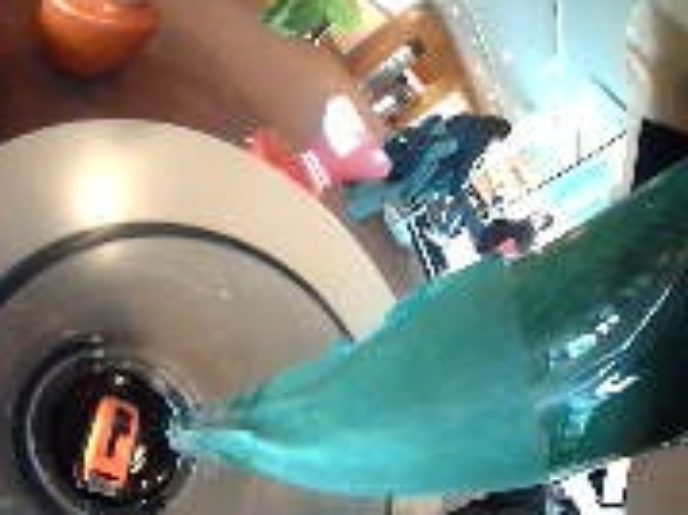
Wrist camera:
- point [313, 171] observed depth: 57 in
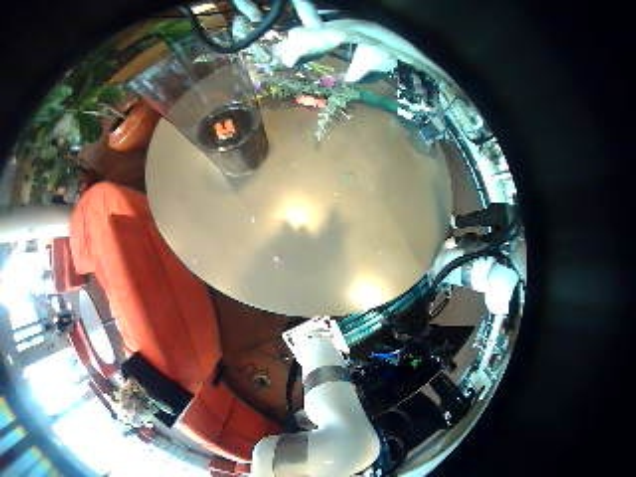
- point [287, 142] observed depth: 10 in
